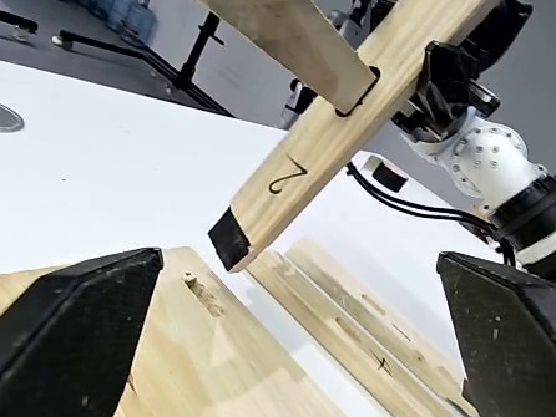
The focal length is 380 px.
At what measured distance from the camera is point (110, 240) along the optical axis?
1.009ft

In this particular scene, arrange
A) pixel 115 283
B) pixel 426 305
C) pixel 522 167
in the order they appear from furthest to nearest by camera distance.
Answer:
pixel 426 305 > pixel 522 167 > pixel 115 283

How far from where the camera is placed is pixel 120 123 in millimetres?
490

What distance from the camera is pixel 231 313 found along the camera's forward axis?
260 millimetres

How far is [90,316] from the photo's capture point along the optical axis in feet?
0.228

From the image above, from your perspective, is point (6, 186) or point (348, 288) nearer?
point (6, 186)

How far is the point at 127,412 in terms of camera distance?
173 mm

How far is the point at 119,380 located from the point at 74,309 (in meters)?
0.023

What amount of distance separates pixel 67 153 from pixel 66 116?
8.1cm

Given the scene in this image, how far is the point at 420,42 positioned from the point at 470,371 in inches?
7.12

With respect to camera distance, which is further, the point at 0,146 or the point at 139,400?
the point at 0,146

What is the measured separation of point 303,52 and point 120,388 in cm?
14.8

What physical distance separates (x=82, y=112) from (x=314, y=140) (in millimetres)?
347

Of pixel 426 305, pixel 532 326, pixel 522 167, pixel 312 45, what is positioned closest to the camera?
pixel 532 326

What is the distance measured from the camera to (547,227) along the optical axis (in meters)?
0.287

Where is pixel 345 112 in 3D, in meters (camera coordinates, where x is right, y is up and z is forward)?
(0.039, 0.055, 0.217)

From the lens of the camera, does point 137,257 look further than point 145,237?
No

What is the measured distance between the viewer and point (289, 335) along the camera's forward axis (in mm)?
315

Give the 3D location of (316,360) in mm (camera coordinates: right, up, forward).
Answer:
(31, -126, 304)

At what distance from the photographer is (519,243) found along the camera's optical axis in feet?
0.989

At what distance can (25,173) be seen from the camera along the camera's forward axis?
324mm

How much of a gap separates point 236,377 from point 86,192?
22.1 centimetres

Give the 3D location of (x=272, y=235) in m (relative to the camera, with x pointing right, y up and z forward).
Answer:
(-0.003, -0.018, 0.243)
